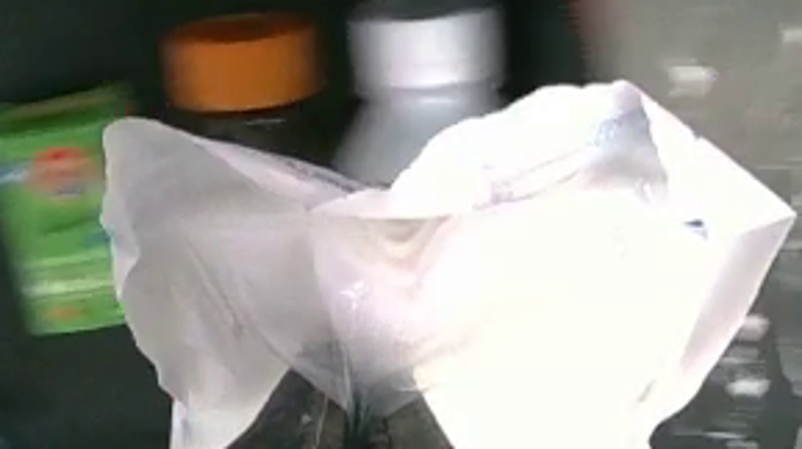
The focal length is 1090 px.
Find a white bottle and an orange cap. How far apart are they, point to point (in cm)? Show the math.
White bottle: at (425, 48), depth ≈ 24.3 cm
Orange cap: at (234, 62), depth ≈ 24.5 cm
Difference in the image plane ≈ 4.3 cm
Depth difference = 24.5 - 24.3 = 0.2 cm
Total distance = √(difference in the image plane² + depth difference²) = √(4.3² + 0.2²) = 4.3 cm
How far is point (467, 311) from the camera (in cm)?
13.8
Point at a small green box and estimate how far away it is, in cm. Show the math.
Position in the image: (37, 151)
Edges: (48, 103), (88, 327)
Span in pixels = √((88 - 48)² + (327 - 103)²) = 228 px
Real span ≈ 6.0 cm
Distance from the camera = focal length · real span / span in pixels = 1090 · 6.0 / 228 = 28.7 cm
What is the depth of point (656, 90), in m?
0.295
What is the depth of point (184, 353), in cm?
14.7
